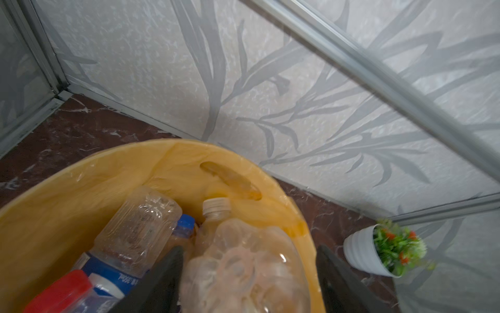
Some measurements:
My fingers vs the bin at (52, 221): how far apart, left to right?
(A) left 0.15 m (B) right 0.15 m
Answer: A
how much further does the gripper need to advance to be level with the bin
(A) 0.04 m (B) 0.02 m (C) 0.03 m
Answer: A
